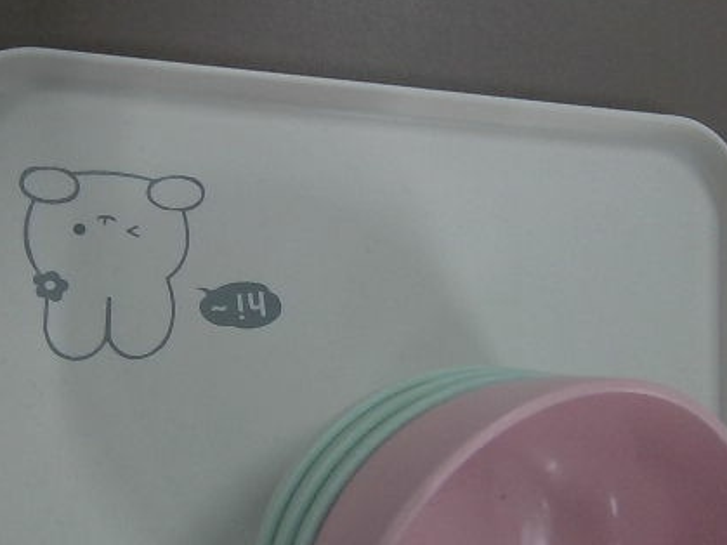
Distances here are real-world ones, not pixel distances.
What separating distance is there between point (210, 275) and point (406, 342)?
3.03 inches

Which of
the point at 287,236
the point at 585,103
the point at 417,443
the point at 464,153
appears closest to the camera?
the point at 417,443

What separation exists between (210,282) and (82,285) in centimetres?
4.3

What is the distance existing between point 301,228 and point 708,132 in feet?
0.588

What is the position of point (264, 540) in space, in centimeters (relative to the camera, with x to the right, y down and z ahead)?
(-3.3, 9.0, 27.1)

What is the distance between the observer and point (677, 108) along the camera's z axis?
1.138ft

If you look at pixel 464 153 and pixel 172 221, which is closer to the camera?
pixel 172 221

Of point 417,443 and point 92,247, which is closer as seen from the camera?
point 417,443

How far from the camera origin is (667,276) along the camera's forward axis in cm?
34.0

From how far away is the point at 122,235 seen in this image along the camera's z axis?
0.267 meters

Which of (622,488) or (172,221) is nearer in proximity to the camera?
(172,221)

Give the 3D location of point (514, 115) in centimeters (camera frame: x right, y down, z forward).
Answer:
(5.8, -6.1, 31.9)

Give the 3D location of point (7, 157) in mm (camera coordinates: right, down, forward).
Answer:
(-116, -38, 256)

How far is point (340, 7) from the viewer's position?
11.73 inches

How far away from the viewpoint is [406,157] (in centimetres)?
30.3

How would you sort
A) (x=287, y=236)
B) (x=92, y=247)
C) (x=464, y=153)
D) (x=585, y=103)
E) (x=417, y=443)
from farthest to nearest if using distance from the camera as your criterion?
(x=585, y=103), (x=464, y=153), (x=287, y=236), (x=92, y=247), (x=417, y=443)

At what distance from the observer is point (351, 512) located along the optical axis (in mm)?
237

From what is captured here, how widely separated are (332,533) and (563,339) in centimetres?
13.2

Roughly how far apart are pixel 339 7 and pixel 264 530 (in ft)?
0.619

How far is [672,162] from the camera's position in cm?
34.3

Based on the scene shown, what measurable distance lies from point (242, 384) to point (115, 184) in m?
0.081

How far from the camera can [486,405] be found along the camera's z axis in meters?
0.244

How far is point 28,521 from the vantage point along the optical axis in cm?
25.4
